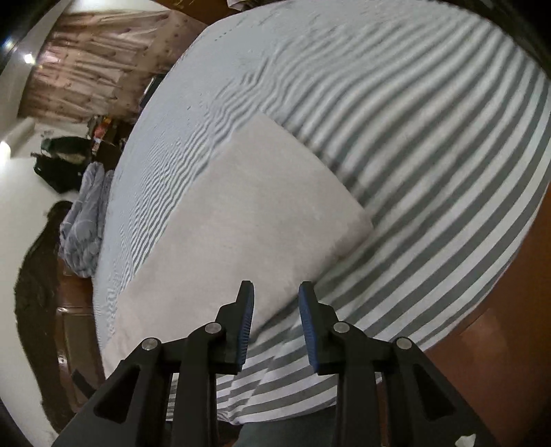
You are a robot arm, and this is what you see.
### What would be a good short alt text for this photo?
A black two-fingered gripper reaches toward a plain light-coloured cloth lying on a bed with grey and white striped bedding.

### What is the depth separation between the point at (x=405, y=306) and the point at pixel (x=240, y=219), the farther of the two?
7.2 centimeters

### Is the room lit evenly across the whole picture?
No, the middle is softly lit while the lower left and some edges are quite dark.

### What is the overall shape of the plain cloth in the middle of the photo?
It is a long, roughly rectangular strip with a slightly rounded end.

